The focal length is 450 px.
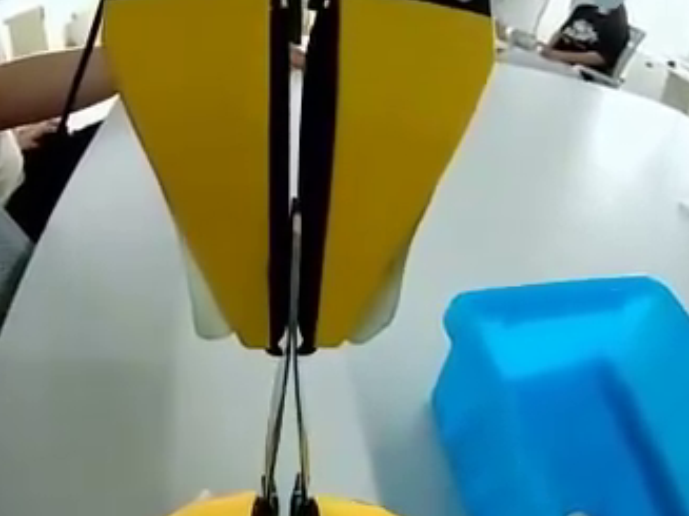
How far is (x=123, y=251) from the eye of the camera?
228 mm

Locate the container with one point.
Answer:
(572, 291)

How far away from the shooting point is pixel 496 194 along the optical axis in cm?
31.7

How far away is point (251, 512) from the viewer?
0.086m

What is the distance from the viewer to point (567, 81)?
2.370 feet

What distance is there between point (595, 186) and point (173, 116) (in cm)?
40.3

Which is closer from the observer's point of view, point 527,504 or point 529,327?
point 527,504

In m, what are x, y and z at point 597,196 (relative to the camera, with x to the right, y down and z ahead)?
(0.222, -0.057, 0.343)

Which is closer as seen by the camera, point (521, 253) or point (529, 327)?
point (529, 327)

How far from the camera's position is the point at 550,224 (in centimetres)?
29.4

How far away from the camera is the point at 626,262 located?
0.272m

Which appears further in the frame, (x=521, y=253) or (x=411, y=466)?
(x=521, y=253)

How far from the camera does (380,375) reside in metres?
0.182

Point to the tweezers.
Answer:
(285, 424)

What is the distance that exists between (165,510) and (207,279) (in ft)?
0.386

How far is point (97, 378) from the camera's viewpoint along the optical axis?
0.163 meters

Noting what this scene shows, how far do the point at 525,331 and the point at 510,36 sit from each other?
335.9 cm

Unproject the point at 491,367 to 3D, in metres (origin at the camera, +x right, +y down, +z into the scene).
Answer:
(0.044, 0.031, 0.123)

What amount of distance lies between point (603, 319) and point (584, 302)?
2.2cm
